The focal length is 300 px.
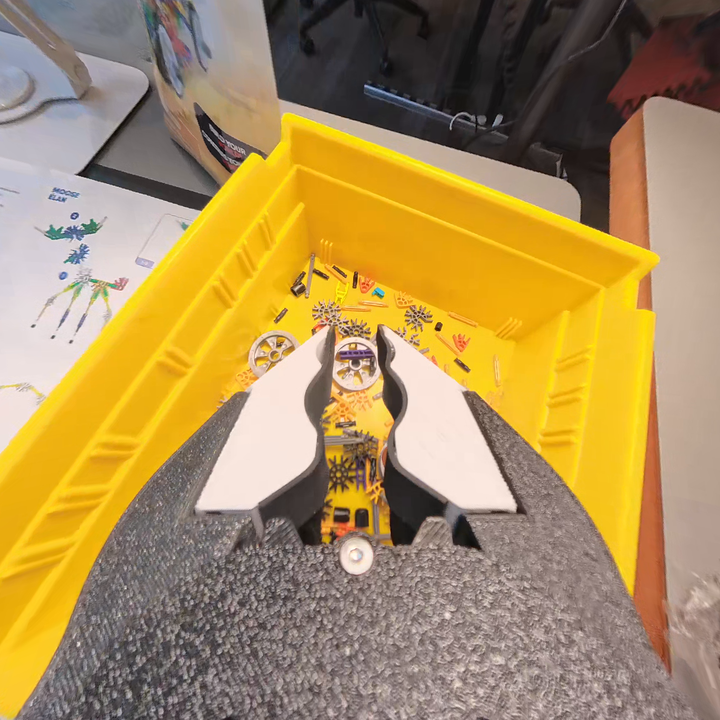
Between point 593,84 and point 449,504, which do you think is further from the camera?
point 593,84

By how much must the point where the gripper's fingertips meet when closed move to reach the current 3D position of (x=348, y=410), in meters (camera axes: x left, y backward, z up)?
(0.008, -0.057, -0.049)

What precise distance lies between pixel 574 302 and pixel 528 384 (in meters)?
0.059

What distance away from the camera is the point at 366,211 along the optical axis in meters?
0.197

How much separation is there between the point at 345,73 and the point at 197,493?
193.4 centimetres

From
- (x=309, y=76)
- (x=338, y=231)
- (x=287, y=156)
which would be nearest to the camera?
(x=287, y=156)

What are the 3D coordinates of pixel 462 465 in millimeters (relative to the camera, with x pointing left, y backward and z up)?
(-24, -72, -25)

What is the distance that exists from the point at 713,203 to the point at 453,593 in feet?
1.115

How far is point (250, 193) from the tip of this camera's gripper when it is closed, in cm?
9.5

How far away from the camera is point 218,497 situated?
0.212 ft

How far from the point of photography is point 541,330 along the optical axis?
21.4cm

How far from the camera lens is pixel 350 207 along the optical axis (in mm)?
200

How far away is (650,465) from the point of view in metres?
0.159

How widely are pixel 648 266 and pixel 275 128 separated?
0.214m

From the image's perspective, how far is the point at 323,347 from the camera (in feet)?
0.382

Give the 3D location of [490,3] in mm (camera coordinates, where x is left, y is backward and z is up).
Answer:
(-515, -1195, 1411)

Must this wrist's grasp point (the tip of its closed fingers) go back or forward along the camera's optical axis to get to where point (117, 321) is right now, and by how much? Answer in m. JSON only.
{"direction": "back", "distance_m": 0.031}

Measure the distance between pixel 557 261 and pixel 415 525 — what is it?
0.562ft

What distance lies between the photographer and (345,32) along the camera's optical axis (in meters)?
1.526

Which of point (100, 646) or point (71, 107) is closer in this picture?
point (100, 646)

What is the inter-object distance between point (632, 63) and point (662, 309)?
6.667 feet

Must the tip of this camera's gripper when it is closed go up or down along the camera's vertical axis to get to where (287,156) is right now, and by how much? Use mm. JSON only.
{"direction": "up", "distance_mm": 106}

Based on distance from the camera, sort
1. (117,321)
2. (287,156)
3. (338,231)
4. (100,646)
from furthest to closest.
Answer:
(338,231) → (287,156) → (117,321) → (100,646)

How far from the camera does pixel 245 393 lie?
3.70 inches

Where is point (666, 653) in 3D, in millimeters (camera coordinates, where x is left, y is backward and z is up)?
(-133, -131, -128)

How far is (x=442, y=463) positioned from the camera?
72 millimetres
